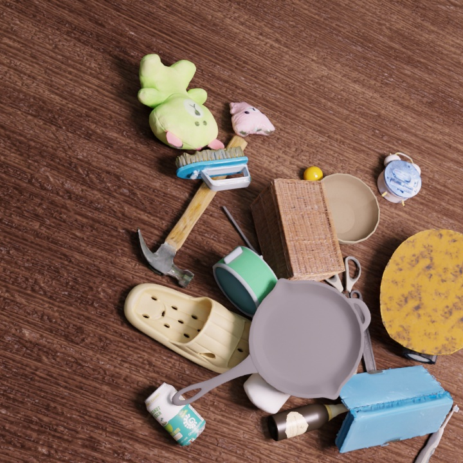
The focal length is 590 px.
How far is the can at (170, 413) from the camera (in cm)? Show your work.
Edges: (153, 391), (197, 437)
Actual size across the view ≈ 10.5 cm
Apparent size = √((197 - 153)² + (437 - 391)²) = 64 px
Depth = focal length × actual size / apparent size = 590 × 10.5 / 64 = 96.8 cm
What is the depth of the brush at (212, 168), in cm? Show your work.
Edges: (176, 174), (247, 166)
Actual size across the view ≈ 13.6 cm
Apparent size = √((247 - 176)² + (174 - 166)²) = 71 px
Depth = focal length × actual size / apparent size = 590 × 13.6 / 71 = 113.0 cm
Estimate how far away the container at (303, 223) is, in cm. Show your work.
Edges: (280, 178), (309, 280)
Actual size across the view ≈ 20.1 cm
Apparent size = √((309 - 280)² + (280 - 178)²) = 106 px
Depth = focal length × actual size / apparent size = 590 × 20.1 / 106 = 111.9 cm
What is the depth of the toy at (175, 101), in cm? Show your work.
Edges: (155, 53), (187, 150)
Actual size across the view ≈ 19.8 cm
Apparent size = √((187 - 155)² + (150 - 53)²) = 102 px
Depth = focal length × actual size / apparent size = 590 × 19.8 / 102 = 114.5 cm
